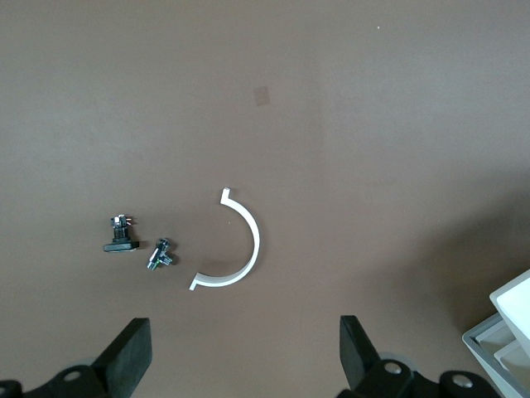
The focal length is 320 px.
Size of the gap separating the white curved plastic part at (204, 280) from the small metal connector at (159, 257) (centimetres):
4.9
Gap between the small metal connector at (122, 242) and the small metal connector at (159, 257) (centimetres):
3.1
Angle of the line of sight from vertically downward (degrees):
9
